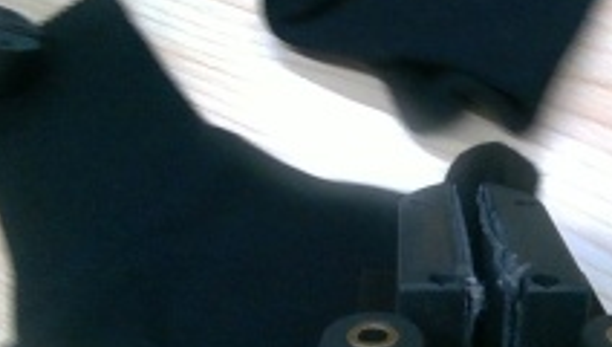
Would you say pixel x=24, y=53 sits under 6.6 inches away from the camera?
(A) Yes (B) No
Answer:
(B) No
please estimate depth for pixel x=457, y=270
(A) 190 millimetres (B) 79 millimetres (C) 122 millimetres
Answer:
(B) 79 millimetres
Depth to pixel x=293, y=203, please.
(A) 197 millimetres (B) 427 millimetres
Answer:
(A) 197 millimetres
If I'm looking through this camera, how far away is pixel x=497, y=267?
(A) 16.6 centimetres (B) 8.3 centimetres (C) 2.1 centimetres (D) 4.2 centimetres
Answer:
(B) 8.3 centimetres
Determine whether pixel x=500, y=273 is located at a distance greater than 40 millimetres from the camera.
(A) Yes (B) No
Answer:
(A) Yes
